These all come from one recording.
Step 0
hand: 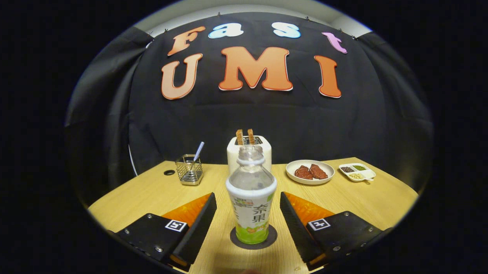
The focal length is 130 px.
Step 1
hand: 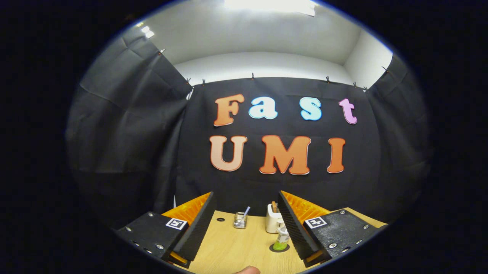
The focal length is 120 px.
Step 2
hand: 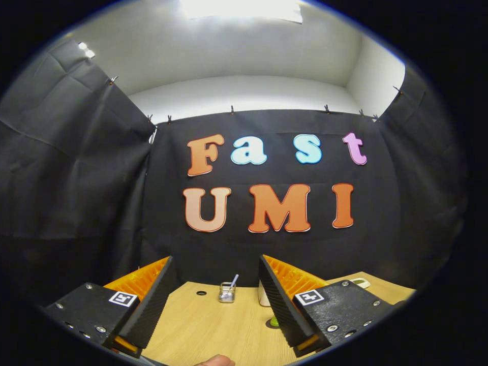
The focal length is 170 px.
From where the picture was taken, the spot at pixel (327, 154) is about 97.8 cm away.
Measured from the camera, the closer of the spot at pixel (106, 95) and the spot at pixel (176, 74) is the spot at pixel (106, 95).
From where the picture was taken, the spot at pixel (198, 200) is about 94.4 cm away.
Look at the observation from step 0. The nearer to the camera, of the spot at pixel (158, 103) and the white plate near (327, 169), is the white plate near (327, 169).
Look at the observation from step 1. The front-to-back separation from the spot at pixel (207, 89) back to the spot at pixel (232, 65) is 36.1 cm.
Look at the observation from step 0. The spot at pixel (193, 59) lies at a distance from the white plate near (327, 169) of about 84.5 cm.
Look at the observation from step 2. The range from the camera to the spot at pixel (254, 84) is 169.6 cm.
